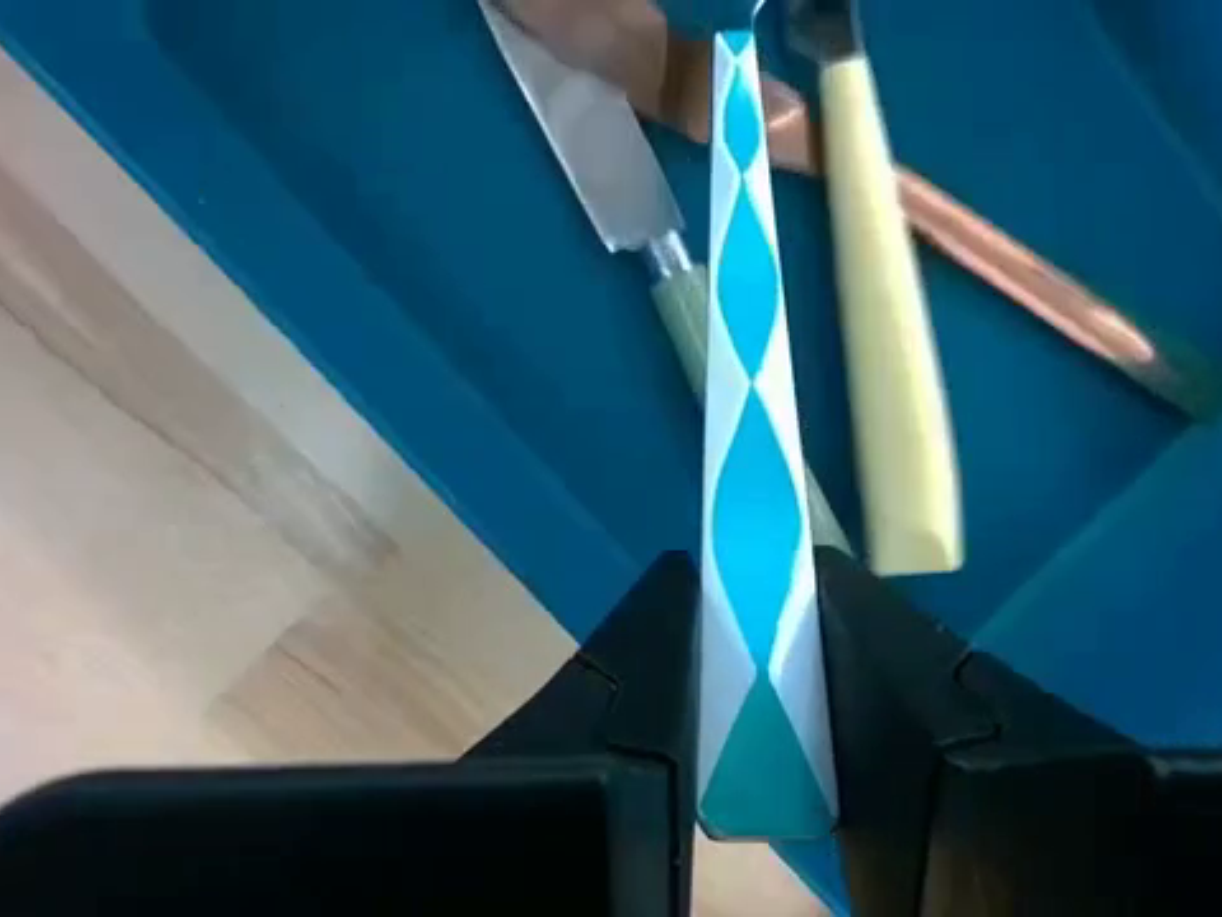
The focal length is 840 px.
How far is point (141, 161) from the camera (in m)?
0.12
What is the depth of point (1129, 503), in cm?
20.4
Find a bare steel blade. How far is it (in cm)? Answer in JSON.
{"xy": [599, 154], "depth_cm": 17.6}
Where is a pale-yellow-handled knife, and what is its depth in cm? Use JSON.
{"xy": [887, 357], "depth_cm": 18.0}
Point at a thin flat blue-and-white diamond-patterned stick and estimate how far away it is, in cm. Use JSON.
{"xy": [747, 304], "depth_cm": 11.5}
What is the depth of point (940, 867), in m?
0.06
